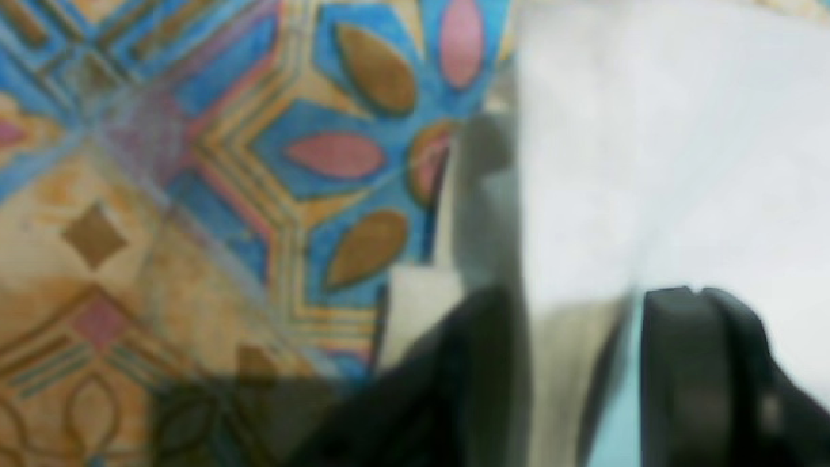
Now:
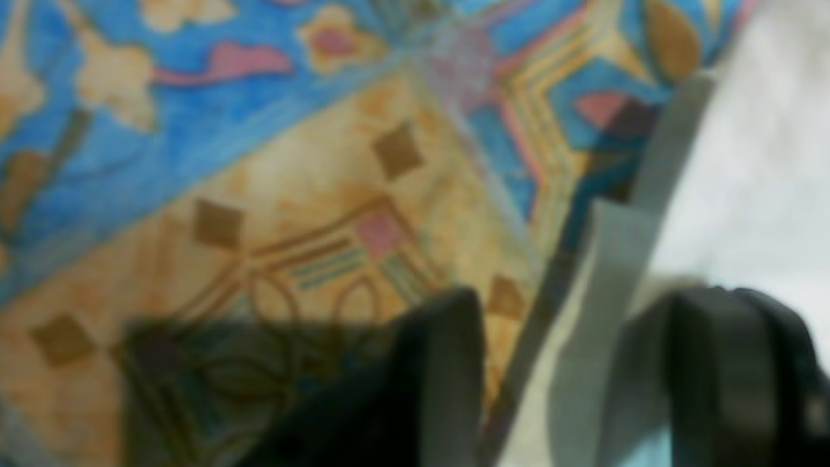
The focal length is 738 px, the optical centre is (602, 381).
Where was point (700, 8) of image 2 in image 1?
[401, 30]
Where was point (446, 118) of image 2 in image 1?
[142, 192]
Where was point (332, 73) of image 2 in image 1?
[3, 166]
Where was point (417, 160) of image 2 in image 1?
[119, 242]
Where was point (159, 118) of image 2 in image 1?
out of view
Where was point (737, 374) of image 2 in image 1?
moved
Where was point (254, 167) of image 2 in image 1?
out of view
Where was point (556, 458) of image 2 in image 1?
out of view
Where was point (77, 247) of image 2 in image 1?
out of view
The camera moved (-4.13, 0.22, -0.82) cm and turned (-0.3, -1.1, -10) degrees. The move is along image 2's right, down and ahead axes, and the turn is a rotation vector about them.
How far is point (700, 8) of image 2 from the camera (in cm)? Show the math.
Match in image 1: (401, 30)
Lens distortion: small
With the camera's turn undone = (401, 30) rotated by (0.3, 1.1, 10) degrees = (480, -2)
Shift in x = 480 - 700 = -220 px
Pixels from centre = 480 - 602 = -122 px
Depth = (focal length * move right - pixels from centre * move ahead) / shift = (738 * (-4.13) - (-122) * (-0.82)) / (-220) = (-3047.94 - 100.04) / (-220) = -3147.98 / (-220) = 14.3 cm
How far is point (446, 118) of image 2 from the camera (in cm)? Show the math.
Match in image 1: (142, 192)
Lens distortion: small
With the camera's turn undone = (142, 192) rotated by (0.3, 1.1, 10) degrees = (200, 115)
Shift in x = 200 - 446 = -246 px
Pixels from centre = 200 - 602 = -402 px
Depth = (focal length * move right - pixels from centre * move ahead) / shift = (738 * (-4.13) - (-402) * (-0.82)) / (-246) = (-3047.94 - 329.64) / (-246) = -3377.58 / (-246) = 13.7 cm
